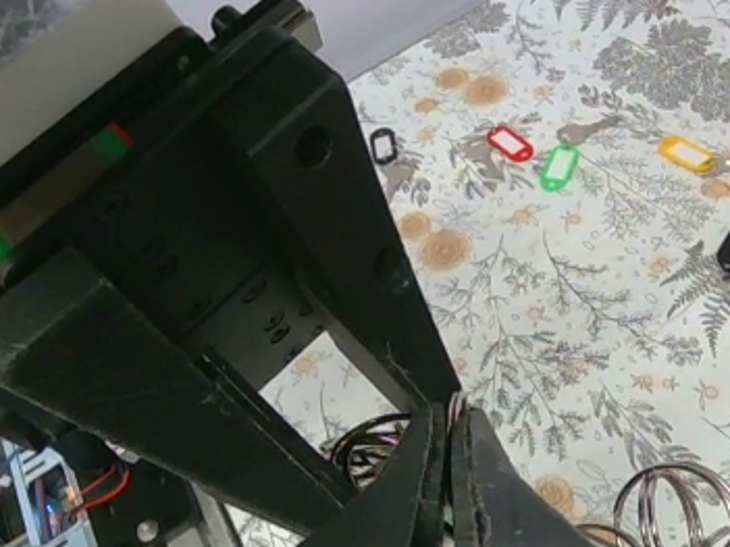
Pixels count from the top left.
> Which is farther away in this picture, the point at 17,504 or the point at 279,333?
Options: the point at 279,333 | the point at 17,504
the point at 17,504
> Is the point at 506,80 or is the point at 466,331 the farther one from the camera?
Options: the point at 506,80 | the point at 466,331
the point at 506,80
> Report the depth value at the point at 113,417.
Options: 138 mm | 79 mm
138 mm
